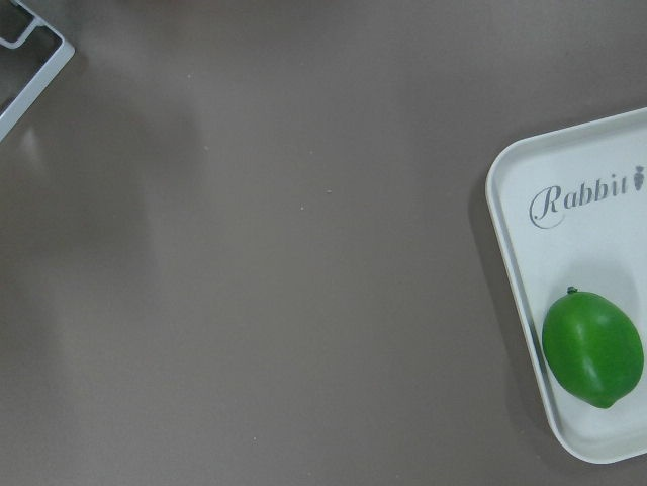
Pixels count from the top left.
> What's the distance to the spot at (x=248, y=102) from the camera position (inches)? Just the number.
13.0
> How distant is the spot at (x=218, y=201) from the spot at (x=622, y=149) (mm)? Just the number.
286
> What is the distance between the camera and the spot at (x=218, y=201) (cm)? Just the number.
32.6
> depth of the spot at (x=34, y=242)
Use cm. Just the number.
32.2
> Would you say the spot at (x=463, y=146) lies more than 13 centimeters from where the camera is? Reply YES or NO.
YES
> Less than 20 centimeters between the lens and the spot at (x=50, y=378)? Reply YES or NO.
NO
